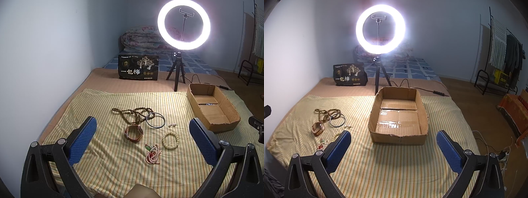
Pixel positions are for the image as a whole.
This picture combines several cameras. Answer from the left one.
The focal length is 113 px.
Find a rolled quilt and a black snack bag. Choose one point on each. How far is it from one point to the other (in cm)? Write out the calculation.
Rolled quilt: pixel (141, 39), depth ≈ 123.0 cm
Black snack bag: pixel (138, 67), depth ≈ 63.7 cm
Gap in the image plane ≈ 43.3 cm
Depth gap = 123.0 − 63.7 = 59.3 cm
Total distance = √(gap in the image plane² + depth gap²) = √(43.3² + 59.3²) = 73.4 cm
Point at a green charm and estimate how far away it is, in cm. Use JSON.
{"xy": [148, 147], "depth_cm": 30.0}
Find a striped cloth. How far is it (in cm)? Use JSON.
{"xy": [108, 167], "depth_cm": 23.2}
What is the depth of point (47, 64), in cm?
33.6
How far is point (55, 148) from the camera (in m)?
0.051
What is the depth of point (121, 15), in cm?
117.6
